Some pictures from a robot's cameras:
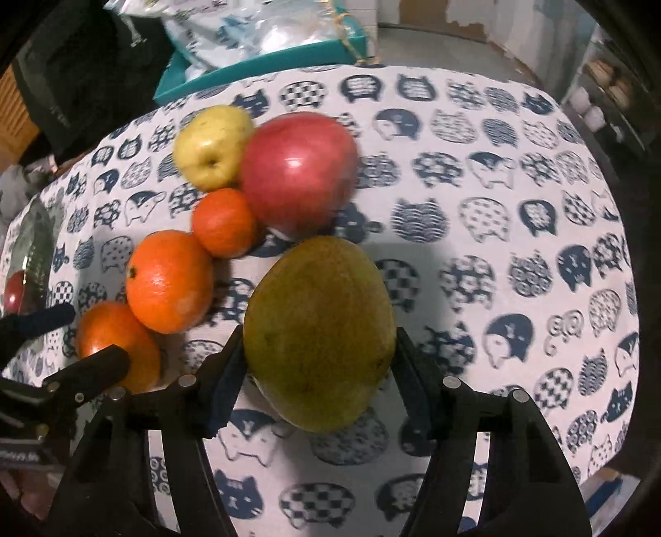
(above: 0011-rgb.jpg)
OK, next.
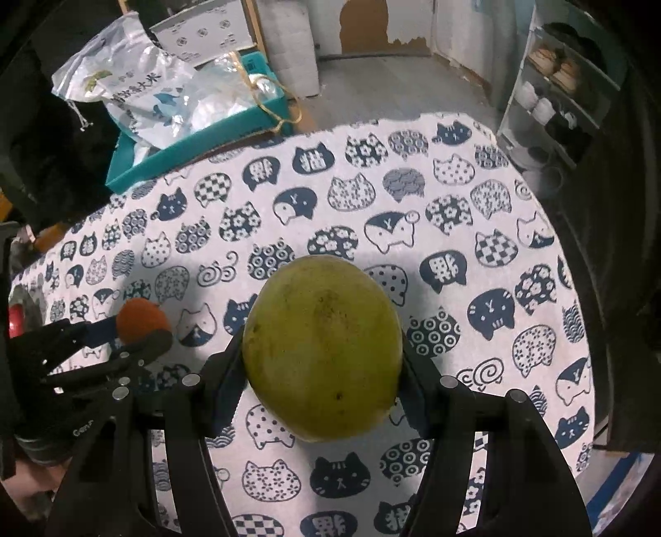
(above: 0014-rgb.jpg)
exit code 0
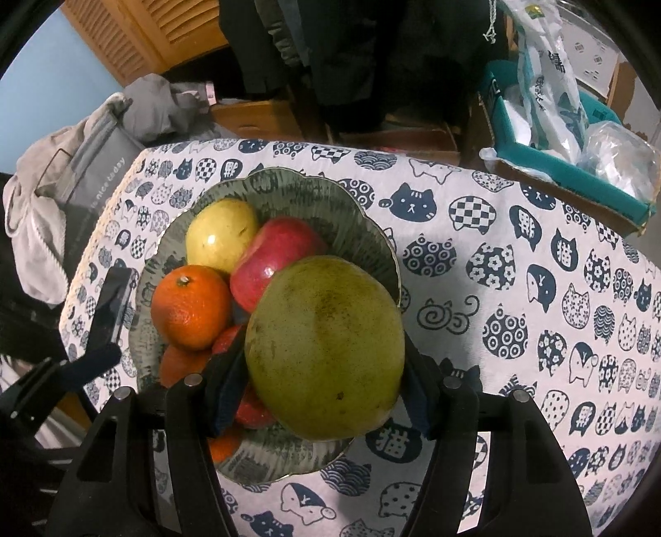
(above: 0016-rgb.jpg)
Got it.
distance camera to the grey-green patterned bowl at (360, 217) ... 16.8 cm.
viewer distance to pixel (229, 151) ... 27.7 cm.
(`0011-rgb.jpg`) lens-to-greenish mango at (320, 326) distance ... 7.8 cm.
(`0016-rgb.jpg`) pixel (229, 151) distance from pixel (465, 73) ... 39.7 cm.
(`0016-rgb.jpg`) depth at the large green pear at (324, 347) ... 7.3 cm.
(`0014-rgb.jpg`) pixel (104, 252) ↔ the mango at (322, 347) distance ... 31.0 cm.
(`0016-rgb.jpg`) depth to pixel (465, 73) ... 27.8 cm.
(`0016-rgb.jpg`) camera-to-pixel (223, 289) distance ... 16.7 cm.
